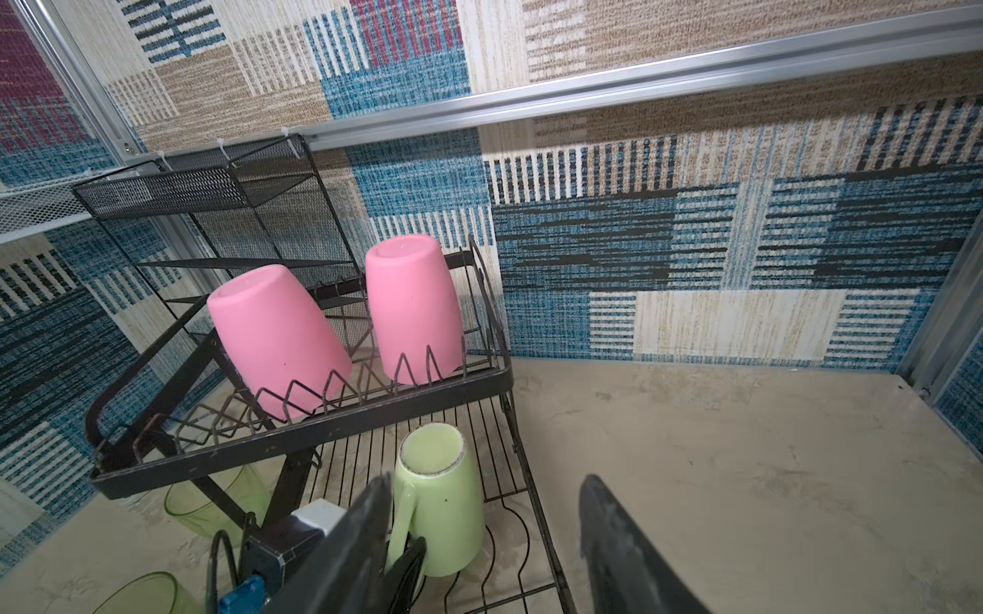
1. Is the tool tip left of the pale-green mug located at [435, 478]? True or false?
False.
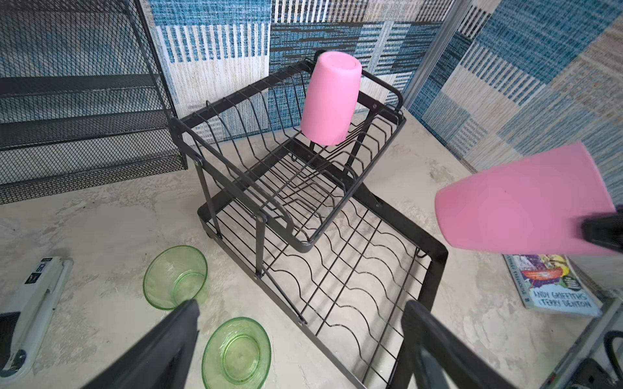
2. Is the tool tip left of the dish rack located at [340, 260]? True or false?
True.
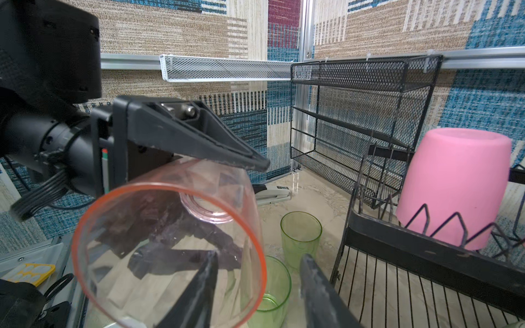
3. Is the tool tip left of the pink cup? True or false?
True.
